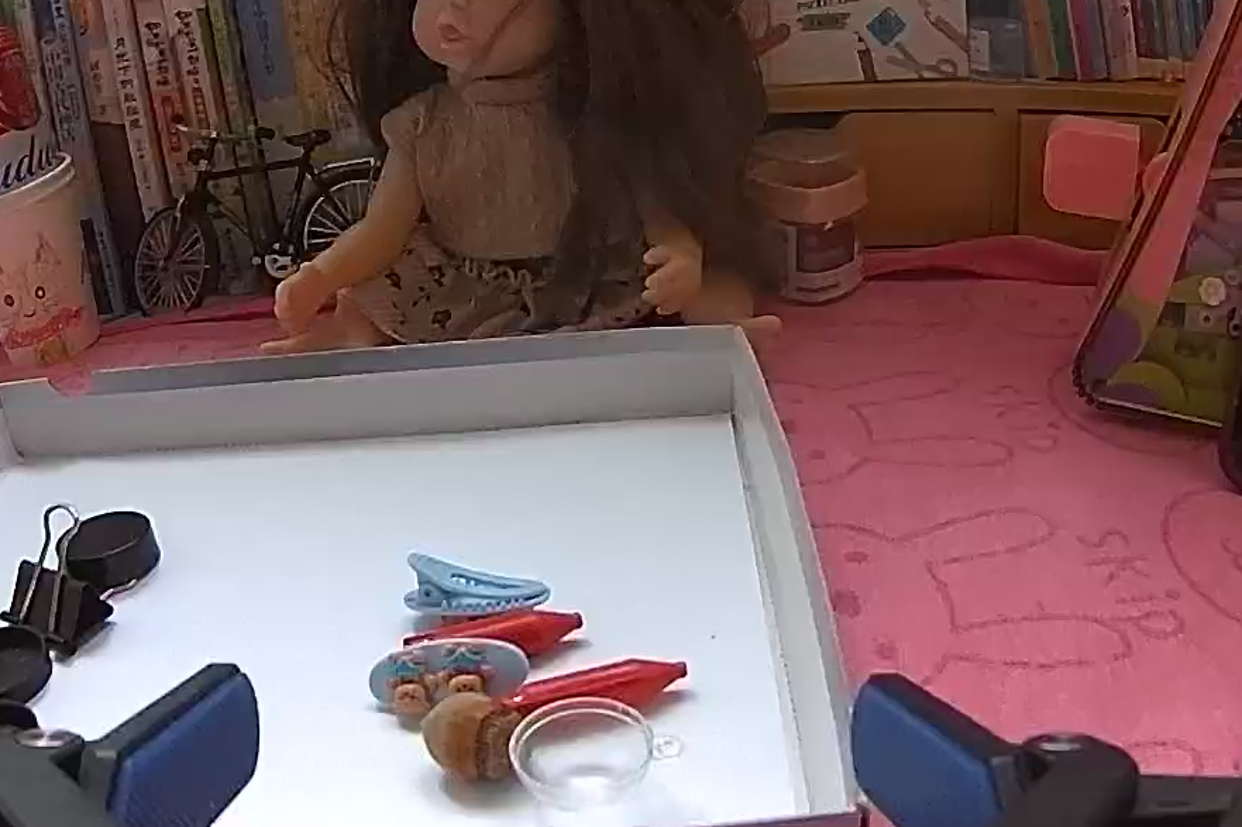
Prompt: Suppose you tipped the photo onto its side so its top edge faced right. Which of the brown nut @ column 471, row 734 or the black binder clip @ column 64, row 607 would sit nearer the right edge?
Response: The black binder clip

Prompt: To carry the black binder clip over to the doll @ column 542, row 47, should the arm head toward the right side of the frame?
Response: Yes

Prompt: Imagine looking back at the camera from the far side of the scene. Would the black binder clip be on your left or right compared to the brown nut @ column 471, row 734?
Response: Right

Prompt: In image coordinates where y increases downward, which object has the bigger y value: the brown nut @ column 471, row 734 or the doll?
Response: The brown nut

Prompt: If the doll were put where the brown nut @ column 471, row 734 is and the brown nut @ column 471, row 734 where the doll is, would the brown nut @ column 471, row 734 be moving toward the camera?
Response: No

